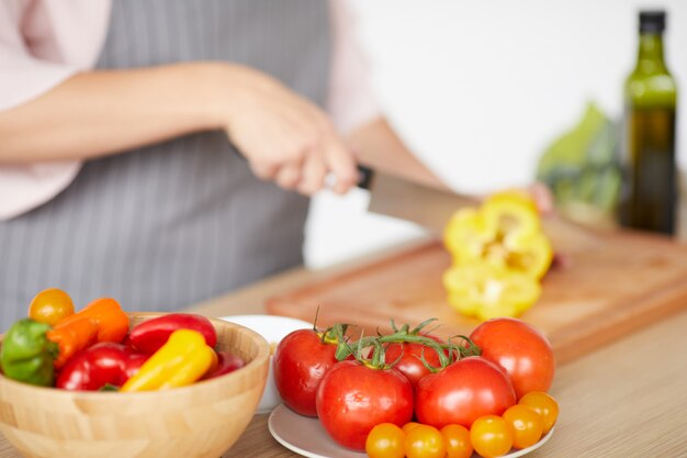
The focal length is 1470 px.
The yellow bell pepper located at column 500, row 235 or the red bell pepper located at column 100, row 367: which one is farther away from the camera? The yellow bell pepper.
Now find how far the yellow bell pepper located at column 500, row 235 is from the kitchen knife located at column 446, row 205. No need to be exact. 7 cm.
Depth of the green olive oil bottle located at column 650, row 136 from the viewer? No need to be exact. 149 cm.
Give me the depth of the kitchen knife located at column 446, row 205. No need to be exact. 143 cm.
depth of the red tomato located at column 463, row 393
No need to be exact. 93 cm.
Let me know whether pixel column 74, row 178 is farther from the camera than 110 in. No.
